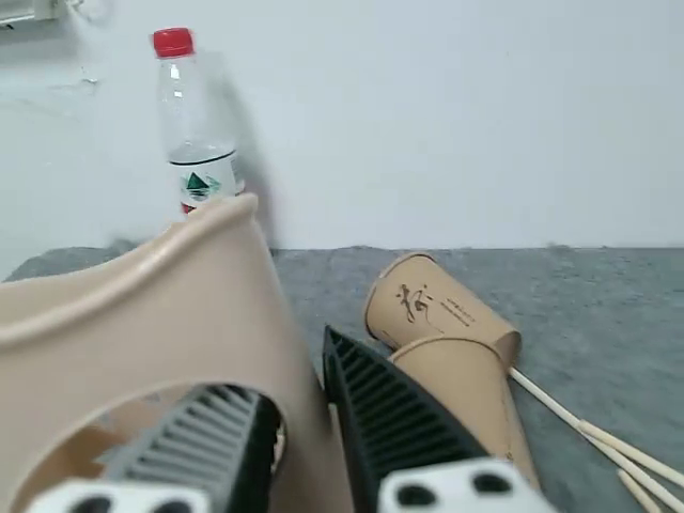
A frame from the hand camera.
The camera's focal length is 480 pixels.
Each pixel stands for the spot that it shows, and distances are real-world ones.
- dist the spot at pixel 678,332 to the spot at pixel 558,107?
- 0.202 m
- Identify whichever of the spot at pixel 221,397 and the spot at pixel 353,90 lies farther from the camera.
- the spot at pixel 353,90
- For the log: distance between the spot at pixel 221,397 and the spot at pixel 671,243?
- 0.486 m
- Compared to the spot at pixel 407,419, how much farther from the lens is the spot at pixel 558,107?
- 0.296 m
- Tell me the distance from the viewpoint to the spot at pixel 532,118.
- 0.428 m
